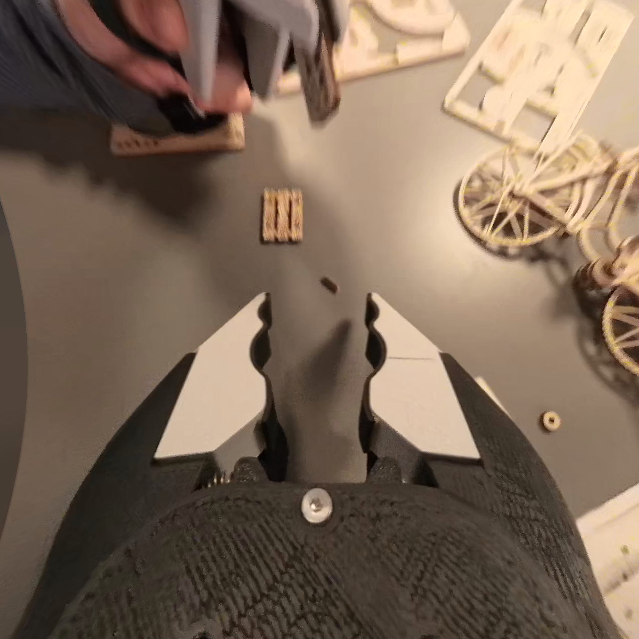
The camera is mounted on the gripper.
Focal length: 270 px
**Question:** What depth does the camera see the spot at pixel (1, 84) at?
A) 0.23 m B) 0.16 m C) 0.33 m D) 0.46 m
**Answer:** B)

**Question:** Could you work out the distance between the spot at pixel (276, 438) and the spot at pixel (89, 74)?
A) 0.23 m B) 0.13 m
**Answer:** A)

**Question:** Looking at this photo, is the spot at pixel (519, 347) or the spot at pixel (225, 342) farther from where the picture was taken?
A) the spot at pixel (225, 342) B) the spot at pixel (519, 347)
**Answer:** B)

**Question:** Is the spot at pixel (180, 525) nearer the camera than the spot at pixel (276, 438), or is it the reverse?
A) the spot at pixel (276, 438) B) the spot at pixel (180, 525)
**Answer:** B)

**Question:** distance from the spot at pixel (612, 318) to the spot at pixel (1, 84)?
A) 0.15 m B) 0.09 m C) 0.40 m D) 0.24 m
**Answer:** C)

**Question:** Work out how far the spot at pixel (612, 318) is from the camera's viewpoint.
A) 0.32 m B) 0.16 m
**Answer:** B)

